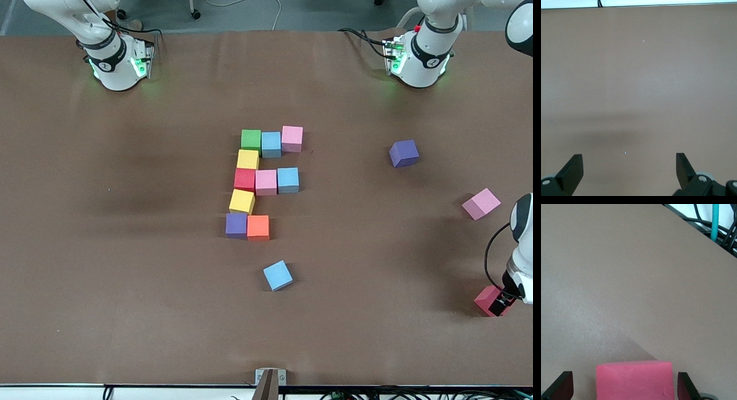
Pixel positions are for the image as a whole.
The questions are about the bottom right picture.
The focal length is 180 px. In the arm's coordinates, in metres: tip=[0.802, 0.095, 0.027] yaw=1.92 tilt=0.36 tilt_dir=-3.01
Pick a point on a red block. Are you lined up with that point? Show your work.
Red block: pixel (635, 391)
Where the gripper would land: (625, 382)
Gap right in the picture ~ 0.007 m
Gap up in the picture ~ -0.004 m
Picture right, in the arm's axes = (cos(yaw), sin(yaw)) = (cos(1.92), sin(1.92)) = (-0.342, 0.940)
Picture up, in the arm's axes = (-sin(yaw), cos(yaw)) = (-0.940, -0.342)
Move = gap right * picture right + gap up * picture up = 0.007 * (-0.342, 0.940) + (-0.004) * (-0.940, -0.342) = (0.001, 0.008) m
New position = tip + move = (0.802, 0.095) + (0.001, 0.008) = (0.803, 0.103) m
Distance to move = sqrt(0.001**2 + 0.008**2) = 0.008 m
Lined up (within 0.02 m)? 0.008 < 0.02, so yes
